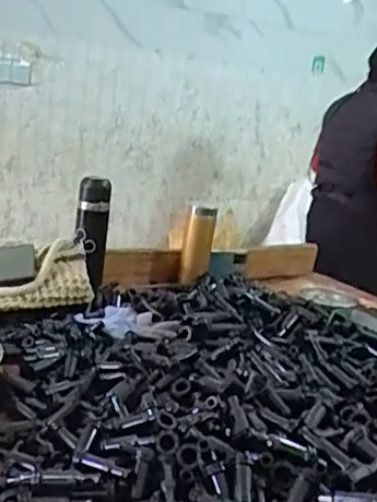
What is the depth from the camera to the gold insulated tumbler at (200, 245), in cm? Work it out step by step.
Edge pixels: (202, 206), (188, 284)
Physical size parallel to the image plane: about 17.5 cm
Size in pixels = sqrt((202 - 188)^2 + (284 - 206)^2) = 79 px
Focal length: about 650 px
Distance = focal length * physical size / size in pixels = 650 * 17.5 / 79 = 144.0 cm
